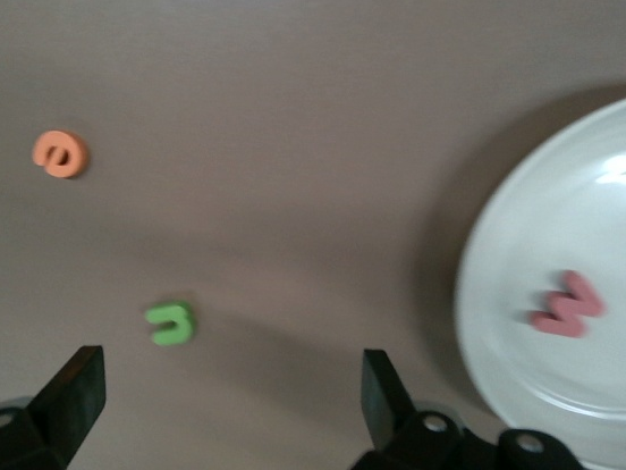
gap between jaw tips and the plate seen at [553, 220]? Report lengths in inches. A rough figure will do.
7 inches

